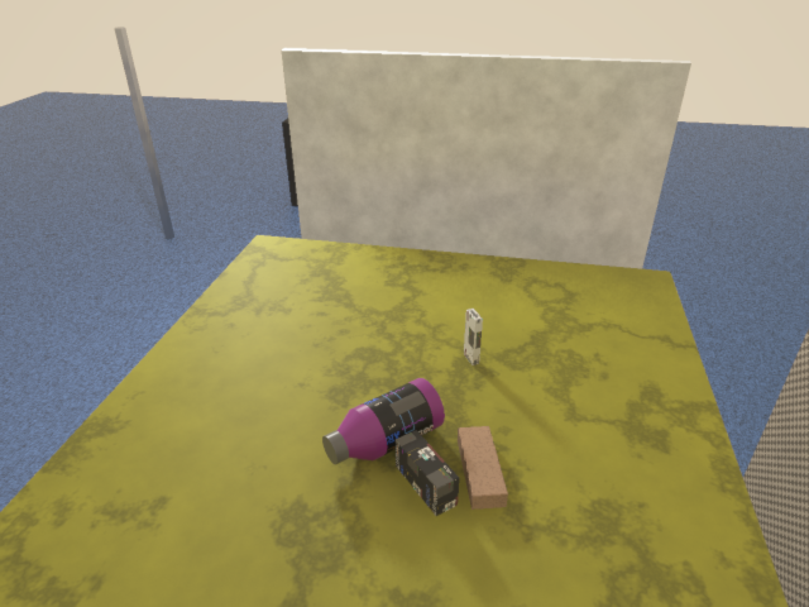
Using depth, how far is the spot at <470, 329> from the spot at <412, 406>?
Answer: 154mm
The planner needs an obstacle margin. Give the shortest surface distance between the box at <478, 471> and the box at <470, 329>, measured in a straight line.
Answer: 123mm
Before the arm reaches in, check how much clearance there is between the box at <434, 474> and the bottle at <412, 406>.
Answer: 5mm
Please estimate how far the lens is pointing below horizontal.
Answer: 33 deg
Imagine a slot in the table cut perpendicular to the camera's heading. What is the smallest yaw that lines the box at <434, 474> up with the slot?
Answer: 58 deg
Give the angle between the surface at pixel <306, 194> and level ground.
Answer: 90 deg
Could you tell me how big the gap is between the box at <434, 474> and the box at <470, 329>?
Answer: 164mm
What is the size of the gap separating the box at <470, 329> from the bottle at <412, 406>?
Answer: 104mm
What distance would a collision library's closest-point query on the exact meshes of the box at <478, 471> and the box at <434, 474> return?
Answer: 12mm
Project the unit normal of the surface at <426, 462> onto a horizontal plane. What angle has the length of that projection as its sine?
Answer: 1 deg
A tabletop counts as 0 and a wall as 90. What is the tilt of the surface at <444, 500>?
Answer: 90 deg
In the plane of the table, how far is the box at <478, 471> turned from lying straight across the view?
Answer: 86 deg
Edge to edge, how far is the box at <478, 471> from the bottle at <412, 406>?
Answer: 16mm
